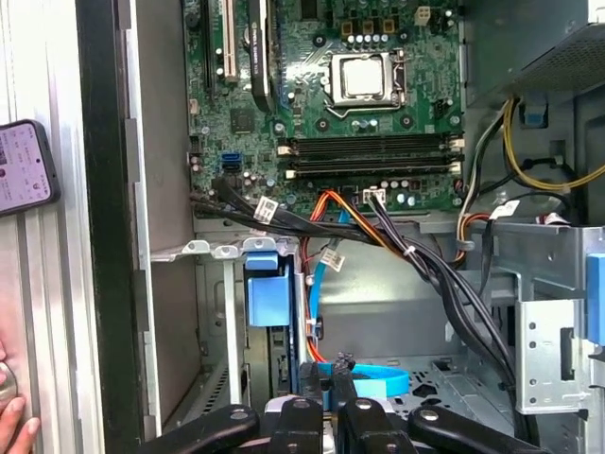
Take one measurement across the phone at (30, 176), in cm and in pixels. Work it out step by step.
Actual span ≈ 8.2 cm
Opposite edges: (30, 119), (30, 208)
Span in the image = 208 - 119 = 89 px
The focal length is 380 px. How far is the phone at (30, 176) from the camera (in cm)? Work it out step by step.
Distance = focal length * actual span / span in the image = 380 * 8.2 / 89 = 35.0 cm
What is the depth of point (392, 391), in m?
0.175
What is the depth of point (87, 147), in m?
0.180
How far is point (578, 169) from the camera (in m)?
0.339
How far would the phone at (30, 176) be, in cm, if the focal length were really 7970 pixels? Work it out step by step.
Distance = focal length * actual span / span in the image = 7970 * 8.2 / 89 = 734.3 cm
